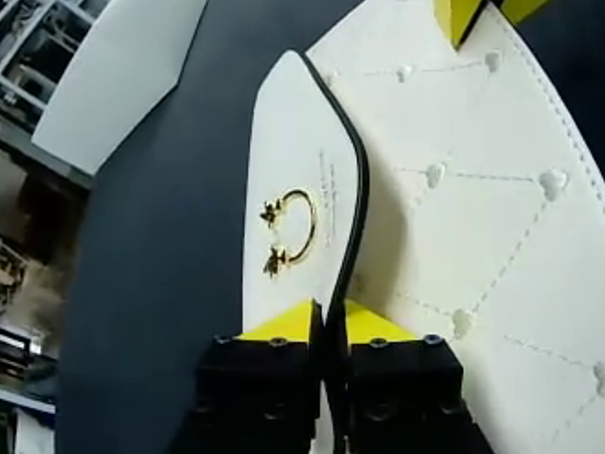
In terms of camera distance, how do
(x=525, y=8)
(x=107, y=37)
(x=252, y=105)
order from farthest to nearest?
(x=107, y=37) > (x=252, y=105) > (x=525, y=8)

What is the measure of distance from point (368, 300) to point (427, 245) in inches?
1.06

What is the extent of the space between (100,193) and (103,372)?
0.326m

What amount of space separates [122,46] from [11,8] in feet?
12.704

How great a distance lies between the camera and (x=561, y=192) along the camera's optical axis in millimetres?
80

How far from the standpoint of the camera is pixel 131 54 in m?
0.439

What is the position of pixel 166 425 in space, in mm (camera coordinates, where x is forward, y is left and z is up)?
(242, 98, -145)

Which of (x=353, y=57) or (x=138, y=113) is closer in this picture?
(x=353, y=57)

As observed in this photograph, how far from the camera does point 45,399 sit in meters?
1.709

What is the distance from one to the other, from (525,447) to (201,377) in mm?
76

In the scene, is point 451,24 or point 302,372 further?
point 451,24

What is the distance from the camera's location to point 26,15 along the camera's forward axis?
2779mm

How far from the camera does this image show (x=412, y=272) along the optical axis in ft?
0.360

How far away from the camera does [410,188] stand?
117 millimetres

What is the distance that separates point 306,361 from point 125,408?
288 mm

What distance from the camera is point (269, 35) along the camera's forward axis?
0.347m

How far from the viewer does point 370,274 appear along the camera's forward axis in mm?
122

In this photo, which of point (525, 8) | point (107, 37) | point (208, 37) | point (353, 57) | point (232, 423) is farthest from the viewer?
point (208, 37)

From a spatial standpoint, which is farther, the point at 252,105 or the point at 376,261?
the point at 252,105

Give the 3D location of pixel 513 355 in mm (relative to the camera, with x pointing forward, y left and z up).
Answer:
(80, -49, -33)

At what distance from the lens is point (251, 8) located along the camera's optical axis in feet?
1.379

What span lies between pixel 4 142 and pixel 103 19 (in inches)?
111.54

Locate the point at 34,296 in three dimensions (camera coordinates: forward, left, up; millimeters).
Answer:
(3484, 2923, -878)
